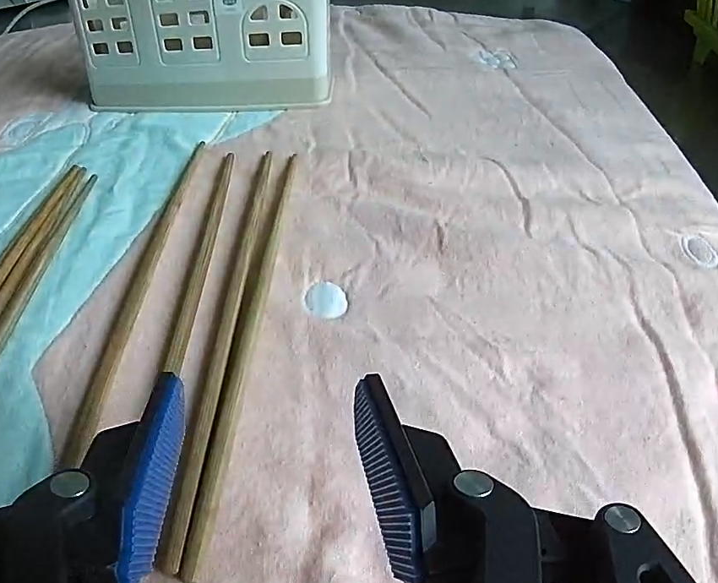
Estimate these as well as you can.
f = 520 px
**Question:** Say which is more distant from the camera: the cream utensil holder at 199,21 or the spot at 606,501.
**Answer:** The cream utensil holder at 199,21.

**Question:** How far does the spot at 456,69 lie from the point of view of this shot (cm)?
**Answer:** 42.2 centimeters.

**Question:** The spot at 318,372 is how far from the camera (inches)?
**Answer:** 8.2 inches.

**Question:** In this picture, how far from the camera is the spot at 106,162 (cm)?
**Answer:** 30.4 centimeters.

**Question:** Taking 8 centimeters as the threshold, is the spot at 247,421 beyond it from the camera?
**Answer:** Yep.

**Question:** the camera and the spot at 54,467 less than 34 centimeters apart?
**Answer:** Yep.

